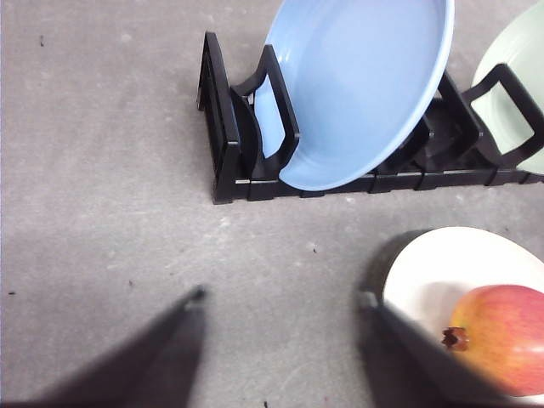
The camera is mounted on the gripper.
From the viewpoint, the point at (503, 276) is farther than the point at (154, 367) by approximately 27.9 centimeters.
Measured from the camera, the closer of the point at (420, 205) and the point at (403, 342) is the point at (403, 342).
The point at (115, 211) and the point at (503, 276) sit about 34.5 centimeters from each other.
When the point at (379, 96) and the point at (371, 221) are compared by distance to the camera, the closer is the point at (379, 96).
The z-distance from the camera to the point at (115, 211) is 30.3 centimeters.
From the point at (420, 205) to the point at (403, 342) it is 32.5 centimeters.
